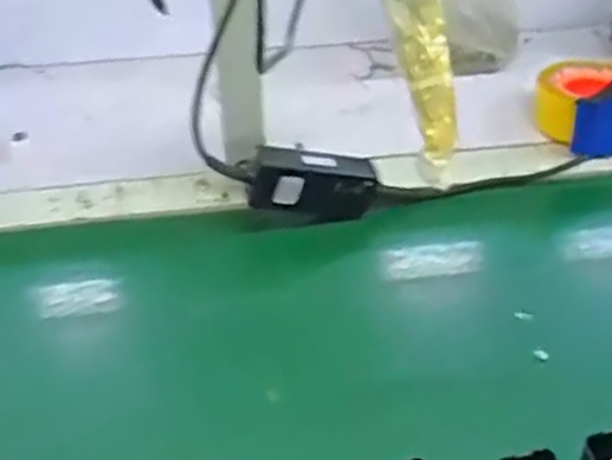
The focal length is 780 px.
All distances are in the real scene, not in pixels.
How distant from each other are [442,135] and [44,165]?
0.629 meters

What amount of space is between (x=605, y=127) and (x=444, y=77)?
0.570 meters

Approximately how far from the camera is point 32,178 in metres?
0.790

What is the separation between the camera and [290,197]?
69.4 centimetres

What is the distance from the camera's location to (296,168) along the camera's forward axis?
0.686 metres

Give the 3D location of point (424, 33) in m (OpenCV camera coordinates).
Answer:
(0.037, -0.062, 0.246)

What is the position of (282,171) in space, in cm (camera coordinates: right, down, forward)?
(-2.0, -5.1, 68.3)

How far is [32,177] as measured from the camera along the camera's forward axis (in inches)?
31.15

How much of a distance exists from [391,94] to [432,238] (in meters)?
0.177

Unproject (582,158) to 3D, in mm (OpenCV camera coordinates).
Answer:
(283, -73, 794)

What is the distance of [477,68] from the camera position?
2.984ft

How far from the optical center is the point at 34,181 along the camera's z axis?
2.582ft

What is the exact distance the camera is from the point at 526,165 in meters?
0.811

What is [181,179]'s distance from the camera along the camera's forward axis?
0.768m

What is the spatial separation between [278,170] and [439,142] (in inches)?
16.99

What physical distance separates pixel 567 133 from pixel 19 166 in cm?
55.7

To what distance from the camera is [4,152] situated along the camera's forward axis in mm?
820
